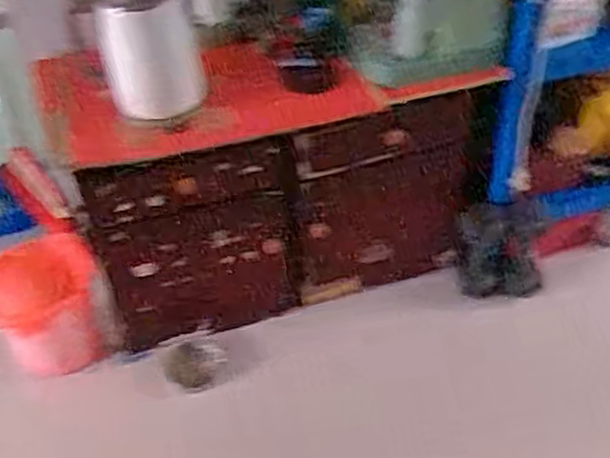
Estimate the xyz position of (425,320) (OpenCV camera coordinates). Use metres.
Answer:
(0.289, 0.217, 1.749)

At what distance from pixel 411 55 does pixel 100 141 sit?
0.61 meters

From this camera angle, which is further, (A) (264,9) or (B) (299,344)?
(B) (299,344)

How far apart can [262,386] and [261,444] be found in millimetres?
135

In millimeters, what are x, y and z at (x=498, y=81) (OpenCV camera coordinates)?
(367, -280, 1382)

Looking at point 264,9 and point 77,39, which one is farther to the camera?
point 264,9

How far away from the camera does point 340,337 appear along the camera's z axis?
5.670ft

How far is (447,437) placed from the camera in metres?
1.77

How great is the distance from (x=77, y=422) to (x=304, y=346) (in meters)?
0.52

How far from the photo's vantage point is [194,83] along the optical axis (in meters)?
1.26

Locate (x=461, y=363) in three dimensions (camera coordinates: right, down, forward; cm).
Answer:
(37.6, 32.2, 175.4)

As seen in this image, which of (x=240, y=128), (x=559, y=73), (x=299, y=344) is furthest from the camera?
(x=299, y=344)

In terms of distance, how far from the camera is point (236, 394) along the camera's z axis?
1669 millimetres

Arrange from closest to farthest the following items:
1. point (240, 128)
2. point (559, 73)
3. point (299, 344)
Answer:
point (240, 128), point (559, 73), point (299, 344)

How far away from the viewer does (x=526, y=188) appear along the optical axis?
5.417 feet

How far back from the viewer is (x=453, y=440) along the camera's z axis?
1.77 meters

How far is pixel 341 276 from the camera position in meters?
1.66

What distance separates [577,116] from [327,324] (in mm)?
731

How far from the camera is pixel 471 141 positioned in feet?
5.07

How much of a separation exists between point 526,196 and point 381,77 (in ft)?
1.64

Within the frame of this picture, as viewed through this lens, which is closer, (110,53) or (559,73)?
(110,53)

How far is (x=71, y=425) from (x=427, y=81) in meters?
1.02

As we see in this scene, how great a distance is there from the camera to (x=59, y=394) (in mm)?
1557
